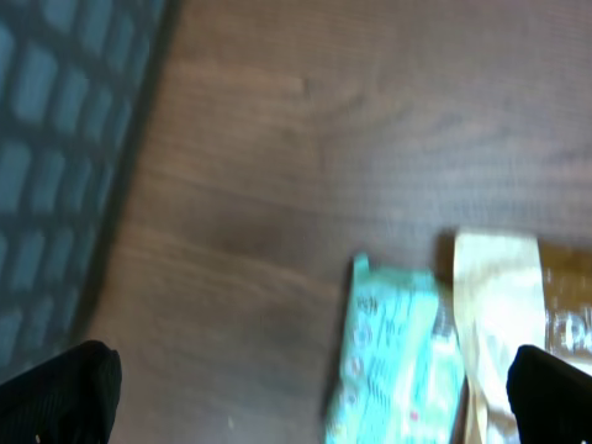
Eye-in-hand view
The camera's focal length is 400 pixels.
By how much, and which way, is the teal packet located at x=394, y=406 off to the side of the gripper?
(1) left by 5.0 cm
(2) right by 5.0 cm
(2) right by 5.0 cm
How far forward, along the gripper's axis, is the teal packet from the tips of the jaws?
(1) 24.6 cm
(2) 9.0 cm
(3) 14.9 cm
(2) 9.0 cm
What is the vertical displacement of the teal packet from the gripper axis in the gripper frame?
(1) down by 12.5 cm
(2) up by 12.5 cm
(1) down by 12.5 cm
